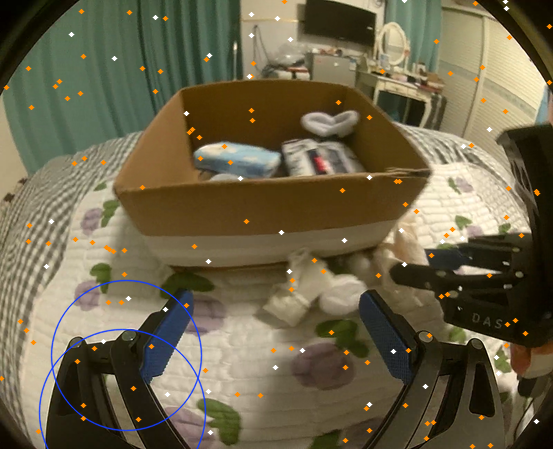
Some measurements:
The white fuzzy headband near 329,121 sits 22.5 cm from the camera.
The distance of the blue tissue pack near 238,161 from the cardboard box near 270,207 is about 8.0 cm.
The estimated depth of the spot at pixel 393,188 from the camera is 12.1 cm.
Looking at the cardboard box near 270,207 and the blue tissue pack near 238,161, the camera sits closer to the cardboard box.
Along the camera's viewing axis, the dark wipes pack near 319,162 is 19.2 cm out.
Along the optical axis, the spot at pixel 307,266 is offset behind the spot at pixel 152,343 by 9.6 cm.
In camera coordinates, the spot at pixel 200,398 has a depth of 12.0 cm.
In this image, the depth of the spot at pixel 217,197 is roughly 10.7 cm.
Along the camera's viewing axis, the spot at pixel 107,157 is 32.2 cm out.
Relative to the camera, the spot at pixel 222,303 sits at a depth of 17.6 cm.
